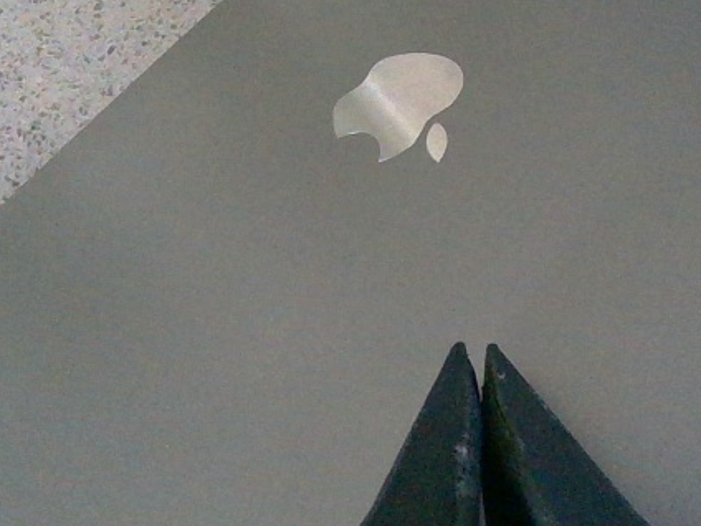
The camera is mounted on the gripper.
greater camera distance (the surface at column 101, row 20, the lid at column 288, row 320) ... The surface at column 101, row 20
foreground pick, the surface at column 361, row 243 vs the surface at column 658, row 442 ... The surface at column 658, row 442
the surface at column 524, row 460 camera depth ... 7.3cm
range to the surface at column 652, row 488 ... 9.8cm
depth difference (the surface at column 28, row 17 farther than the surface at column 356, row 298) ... 11.8cm
